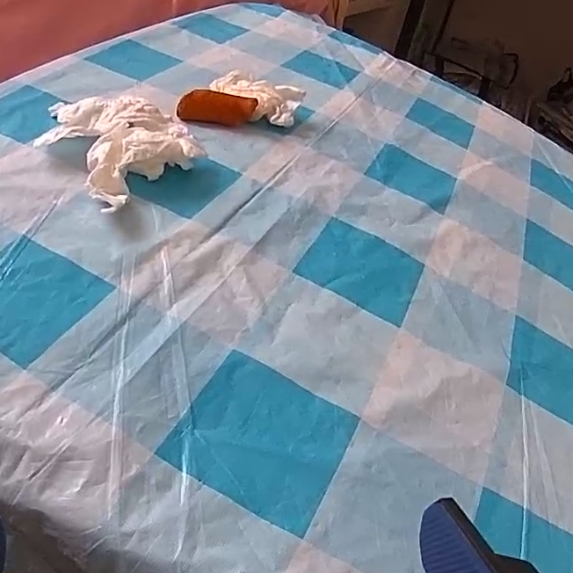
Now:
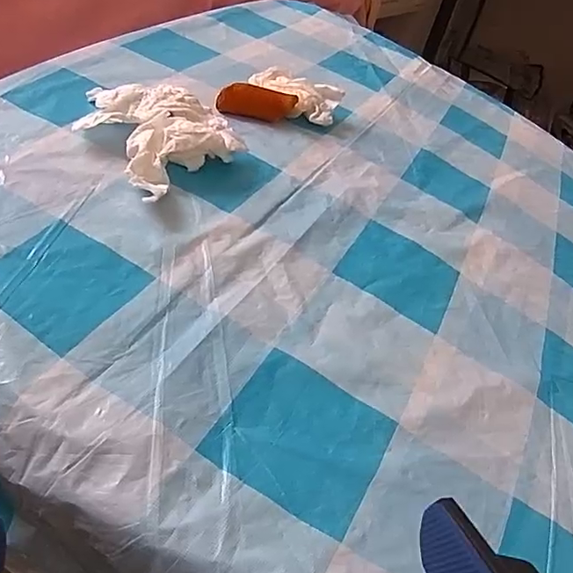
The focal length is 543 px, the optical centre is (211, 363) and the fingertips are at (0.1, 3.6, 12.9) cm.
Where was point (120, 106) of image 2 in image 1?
[81, 120]
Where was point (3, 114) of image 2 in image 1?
out of view
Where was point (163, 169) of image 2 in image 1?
[122, 179]
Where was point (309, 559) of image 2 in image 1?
[270, 555]
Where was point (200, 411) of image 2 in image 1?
[159, 415]
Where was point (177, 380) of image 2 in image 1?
[137, 386]
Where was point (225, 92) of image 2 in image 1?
[185, 100]
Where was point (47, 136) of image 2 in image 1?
[10, 154]
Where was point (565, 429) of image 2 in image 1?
[537, 415]
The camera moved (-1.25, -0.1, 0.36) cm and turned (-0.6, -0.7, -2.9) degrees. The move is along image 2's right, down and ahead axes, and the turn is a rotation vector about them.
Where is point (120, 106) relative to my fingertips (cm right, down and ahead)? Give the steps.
Match in image 1: (81, 120)
Lens distortion: too large to triangulate
Estimated depth ~ 27.6 cm
Right of the camera ~ -5.1 cm
Down from the camera ~ -14.3 cm
From the fingertips = (right, down, depth) - fingertips = (-5.1, -14.3, 27.6) - (0.1, 3.6, 12.9) = (-5.2, -17.9, 14.7) cm
Between the fingers? no
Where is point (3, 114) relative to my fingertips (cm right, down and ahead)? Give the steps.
Match in image 1: out of view, so can't triangulate
Estimated depth ~ 26.8 cm
Right of the camera ~ -11.8 cm
Down from the camera ~ -14.1 cm
From the fingertips = (right, down, depth) - fingertips = (-11.8, -14.1, 26.8) - (0.1, 3.6, 12.9) = (-11.9, -17.7, 13.9) cm
Between the fingers? no
